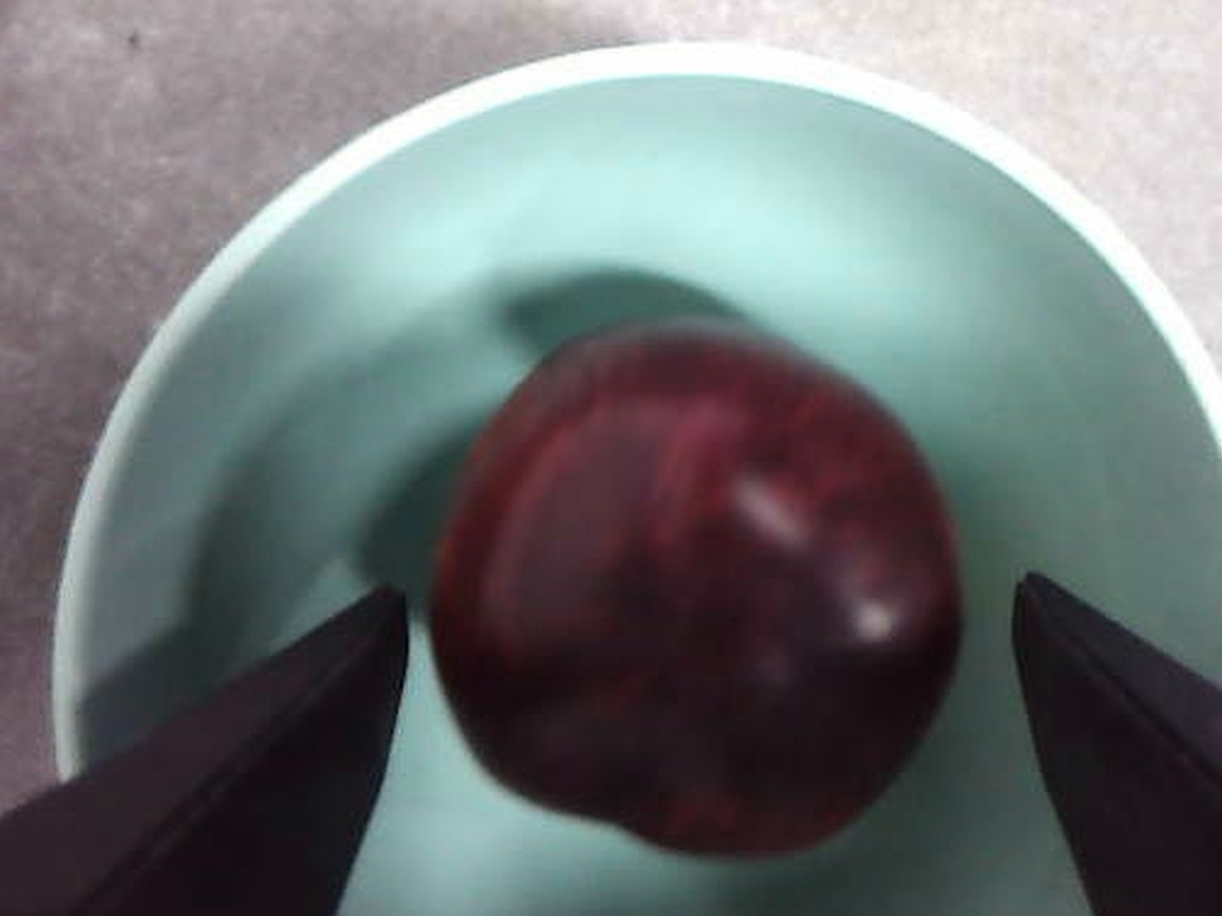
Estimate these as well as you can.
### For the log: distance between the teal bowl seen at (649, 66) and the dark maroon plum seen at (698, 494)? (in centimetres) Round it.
Around 4 cm, point to point.

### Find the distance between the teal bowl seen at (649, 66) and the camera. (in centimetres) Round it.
Approximately 11 cm.

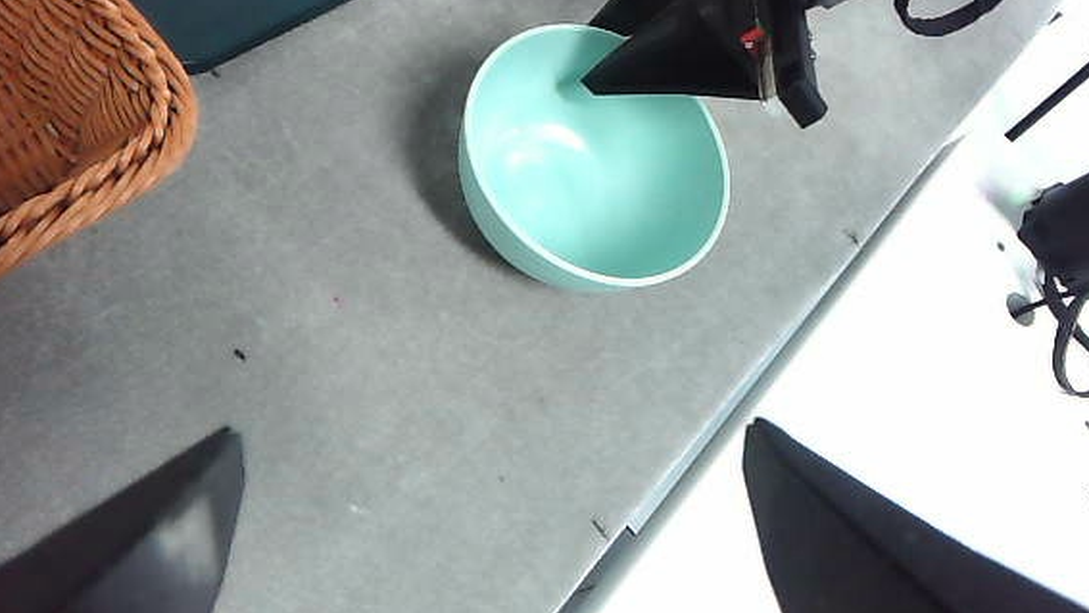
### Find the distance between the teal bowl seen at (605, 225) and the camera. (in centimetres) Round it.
Approximately 40 cm.

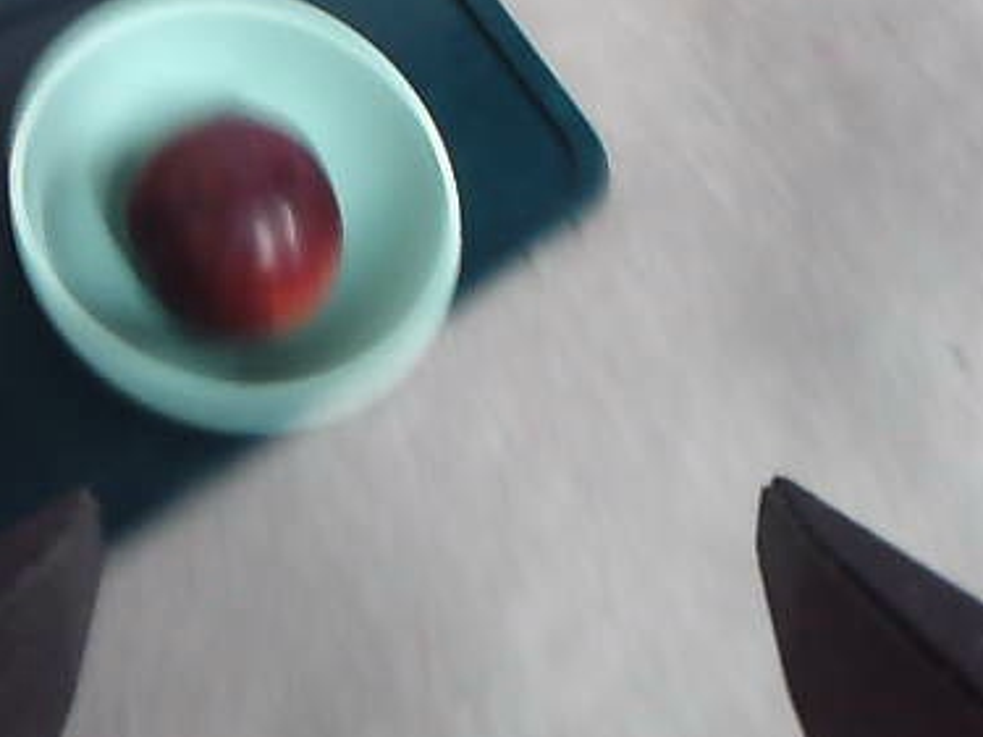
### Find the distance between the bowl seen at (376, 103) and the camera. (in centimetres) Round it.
Approximately 36 cm.

